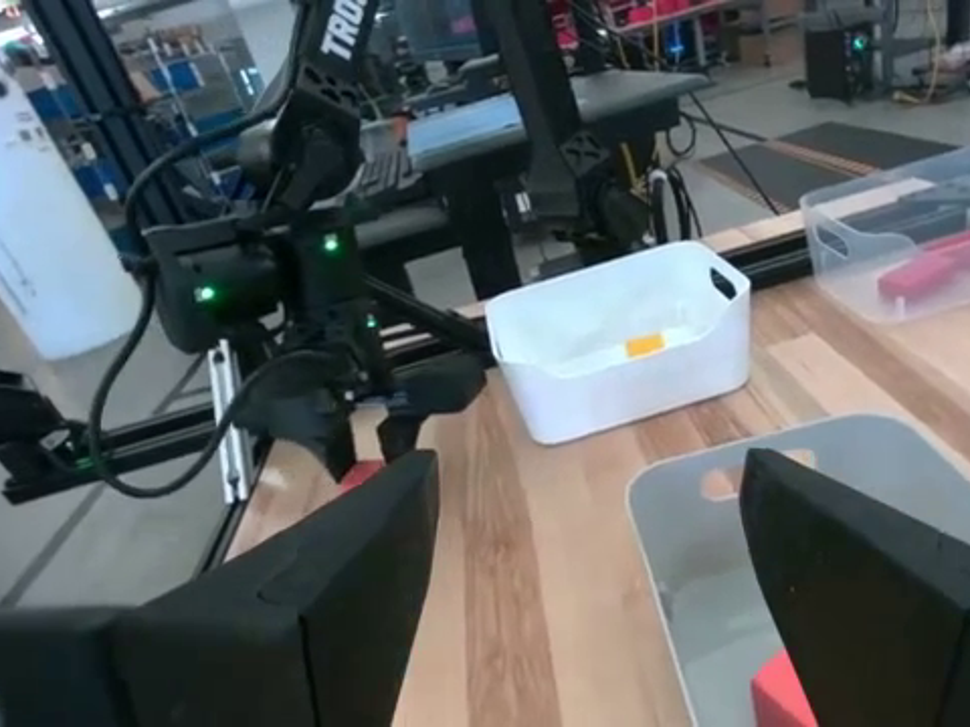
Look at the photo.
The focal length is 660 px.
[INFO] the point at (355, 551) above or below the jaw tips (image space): below
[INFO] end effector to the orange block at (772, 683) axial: 10.5 cm
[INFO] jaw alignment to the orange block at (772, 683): 8.6 cm right / 15.6 cm down
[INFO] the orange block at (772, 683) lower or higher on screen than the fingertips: lower
